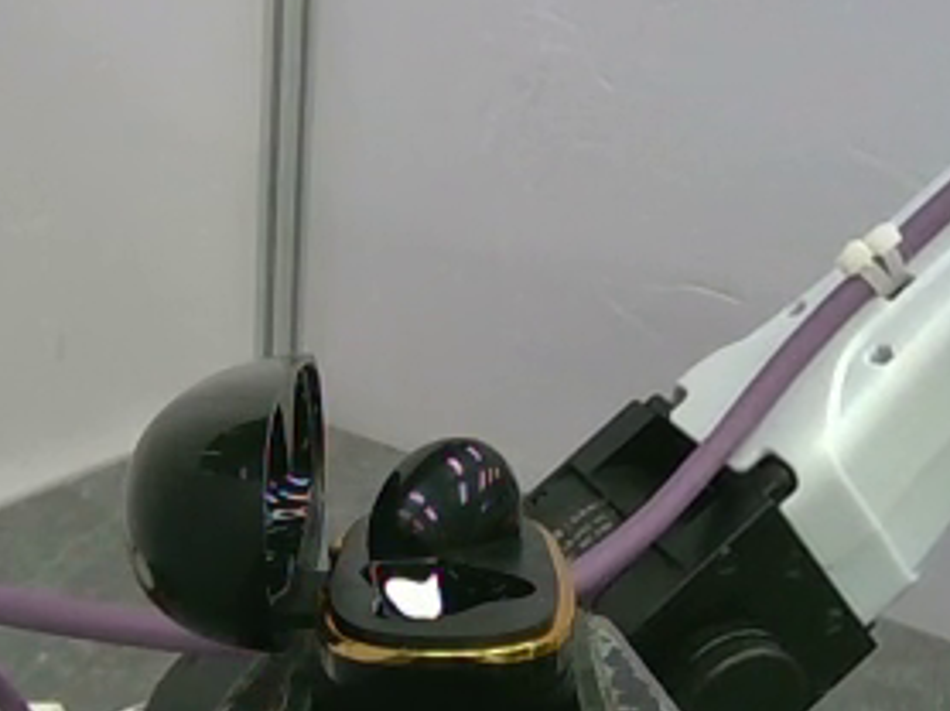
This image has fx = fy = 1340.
the glossy black earbud at <445, 497> est. width ... 1.5cm
the glossy black earbud at <445, 497> distance from lens ... 13.3cm
